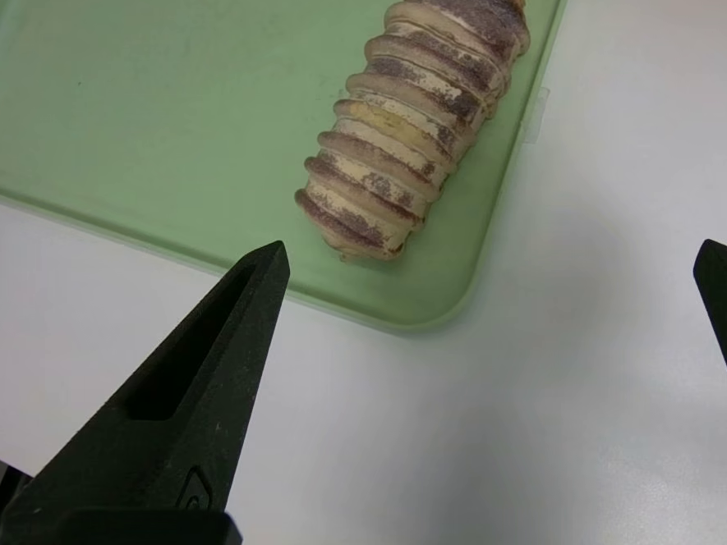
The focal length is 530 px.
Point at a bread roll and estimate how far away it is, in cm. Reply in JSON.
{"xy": [415, 122], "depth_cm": 23.9}
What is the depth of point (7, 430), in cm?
30.5
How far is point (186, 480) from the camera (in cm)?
7.1
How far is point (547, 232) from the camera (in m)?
0.258
